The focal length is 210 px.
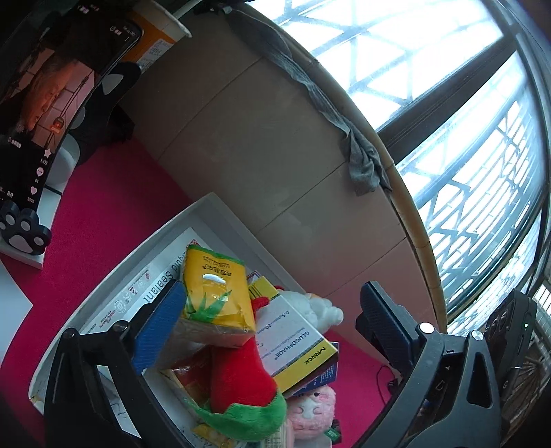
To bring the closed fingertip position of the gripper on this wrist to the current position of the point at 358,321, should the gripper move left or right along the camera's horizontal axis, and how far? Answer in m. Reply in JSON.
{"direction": "right", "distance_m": 0.064}

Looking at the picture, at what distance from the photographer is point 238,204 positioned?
320mm

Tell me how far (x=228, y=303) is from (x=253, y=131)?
0.232 meters

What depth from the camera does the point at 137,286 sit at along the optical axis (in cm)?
12.1

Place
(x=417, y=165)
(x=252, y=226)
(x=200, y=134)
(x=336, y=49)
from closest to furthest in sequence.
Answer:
1. (x=200, y=134)
2. (x=252, y=226)
3. (x=336, y=49)
4. (x=417, y=165)

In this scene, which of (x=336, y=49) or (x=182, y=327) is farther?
(x=336, y=49)

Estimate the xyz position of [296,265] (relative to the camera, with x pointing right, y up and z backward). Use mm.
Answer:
(42, -70, -369)

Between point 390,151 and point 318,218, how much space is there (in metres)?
0.258

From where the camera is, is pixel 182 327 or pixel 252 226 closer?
pixel 182 327

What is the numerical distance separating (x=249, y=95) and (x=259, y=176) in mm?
121

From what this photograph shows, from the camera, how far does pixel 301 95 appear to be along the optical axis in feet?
0.832

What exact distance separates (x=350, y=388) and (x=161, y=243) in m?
0.430

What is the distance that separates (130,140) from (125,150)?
0.038m

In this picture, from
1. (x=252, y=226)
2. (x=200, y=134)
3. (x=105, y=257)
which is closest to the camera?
(x=105, y=257)

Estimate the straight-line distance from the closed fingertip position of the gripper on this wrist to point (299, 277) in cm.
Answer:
26.2

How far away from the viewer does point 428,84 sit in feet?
1.298

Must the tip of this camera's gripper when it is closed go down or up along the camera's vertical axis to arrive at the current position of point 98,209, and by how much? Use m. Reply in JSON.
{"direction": "up", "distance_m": 0.050}

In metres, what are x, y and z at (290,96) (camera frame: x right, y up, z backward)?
(0.025, 0.179, -0.254)

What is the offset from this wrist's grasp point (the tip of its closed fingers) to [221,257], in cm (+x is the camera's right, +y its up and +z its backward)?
(-4.0, 1.0, -3.4)

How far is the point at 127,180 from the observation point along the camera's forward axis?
0.206 meters

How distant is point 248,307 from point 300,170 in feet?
0.719

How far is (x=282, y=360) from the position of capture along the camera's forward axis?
14.0cm

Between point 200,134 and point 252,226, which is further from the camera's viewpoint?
point 252,226

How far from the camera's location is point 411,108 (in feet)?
1.248

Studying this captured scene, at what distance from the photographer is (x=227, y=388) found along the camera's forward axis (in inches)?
4.00

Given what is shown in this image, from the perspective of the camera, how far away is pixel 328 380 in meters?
0.183

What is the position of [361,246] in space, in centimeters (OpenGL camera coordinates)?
(15.8, -3.8, -35.8)
